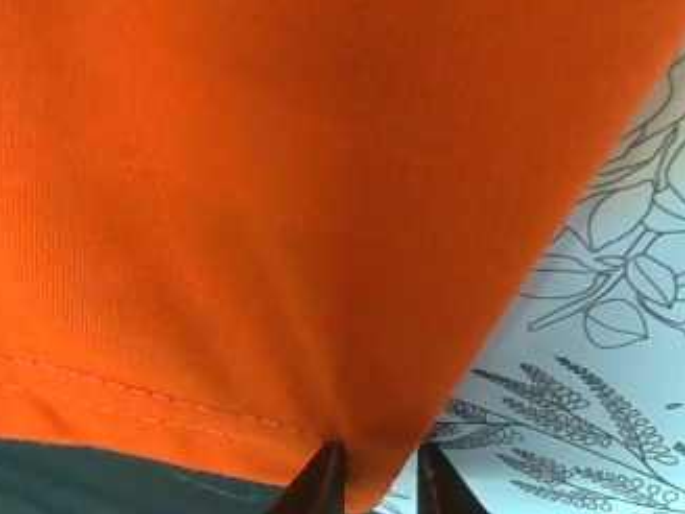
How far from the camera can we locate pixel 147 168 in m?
0.107

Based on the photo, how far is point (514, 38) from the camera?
8.3cm

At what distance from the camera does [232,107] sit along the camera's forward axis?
0.098m

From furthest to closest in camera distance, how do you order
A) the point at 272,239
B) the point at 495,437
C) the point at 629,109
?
the point at 495,437 > the point at 272,239 > the point at 629,109

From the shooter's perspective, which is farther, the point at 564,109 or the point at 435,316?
the point at 435,316

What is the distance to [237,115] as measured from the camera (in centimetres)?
9.9

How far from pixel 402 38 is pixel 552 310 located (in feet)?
0.149

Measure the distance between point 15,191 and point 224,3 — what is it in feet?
0.134

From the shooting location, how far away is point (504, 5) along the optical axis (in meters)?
0.081

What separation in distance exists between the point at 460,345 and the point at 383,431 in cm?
2.4

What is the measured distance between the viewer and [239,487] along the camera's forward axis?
177mm

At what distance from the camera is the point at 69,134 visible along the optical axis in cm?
10.5

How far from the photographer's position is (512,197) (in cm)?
9.5

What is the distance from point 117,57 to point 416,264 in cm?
4.3

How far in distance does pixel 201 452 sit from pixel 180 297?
1.37 inches

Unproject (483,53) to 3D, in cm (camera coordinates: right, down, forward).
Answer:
(1.4, -2.0, 8.5)

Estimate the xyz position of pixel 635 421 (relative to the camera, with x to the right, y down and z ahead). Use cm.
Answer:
(4.5, 2.5, 12.1)

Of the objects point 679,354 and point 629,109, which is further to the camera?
point 679,354

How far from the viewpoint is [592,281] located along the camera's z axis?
107 millimetres

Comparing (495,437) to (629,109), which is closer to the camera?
(629,109)

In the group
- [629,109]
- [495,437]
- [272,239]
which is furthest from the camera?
[495,437]

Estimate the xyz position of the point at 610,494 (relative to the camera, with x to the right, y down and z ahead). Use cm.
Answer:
(4.7, 4.1, 13.6)

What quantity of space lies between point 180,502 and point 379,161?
123 mm
